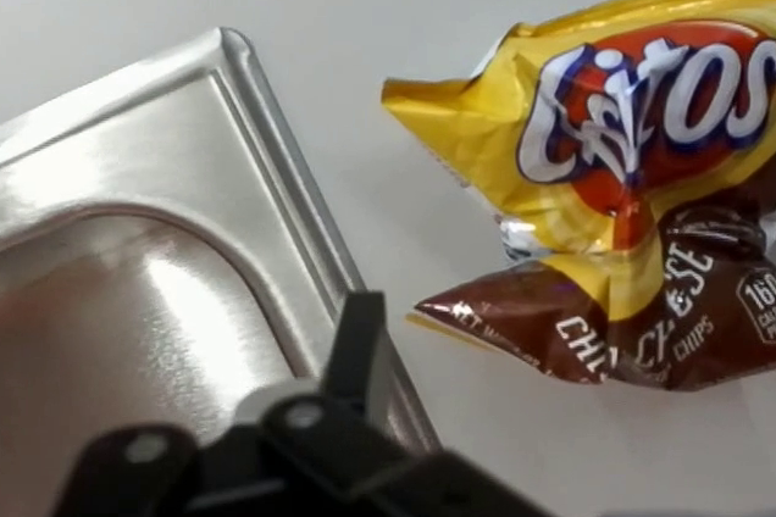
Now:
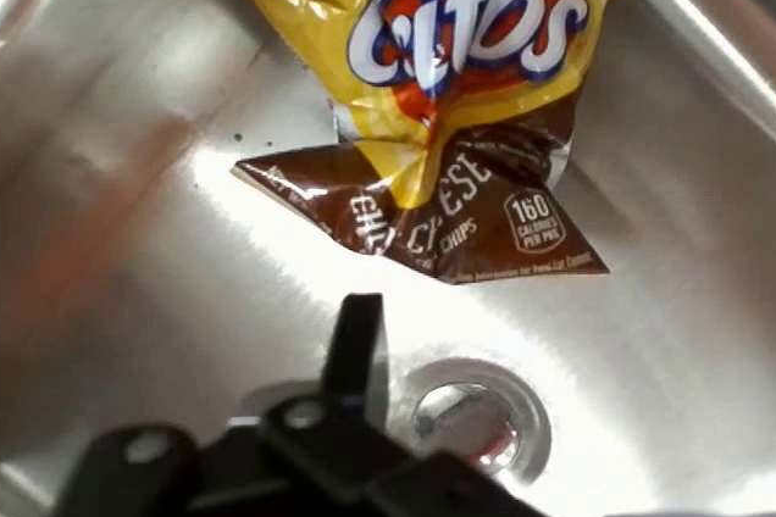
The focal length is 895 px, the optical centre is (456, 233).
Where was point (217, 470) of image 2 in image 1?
on the gripper
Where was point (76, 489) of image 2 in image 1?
on the gripper
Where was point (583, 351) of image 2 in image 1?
out of view
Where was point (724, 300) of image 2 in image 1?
out of view
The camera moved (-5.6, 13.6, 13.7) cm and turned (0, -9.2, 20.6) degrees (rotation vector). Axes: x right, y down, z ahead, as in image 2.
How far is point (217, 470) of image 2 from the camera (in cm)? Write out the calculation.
Same point in image 1: it moves with the camera, so can't triangulate
Depth ≈ 11.3 cm
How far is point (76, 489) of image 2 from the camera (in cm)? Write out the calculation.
Same point in image 1: it moves with the camera, so can't triangulate
Depth ≈ 10.2 cm
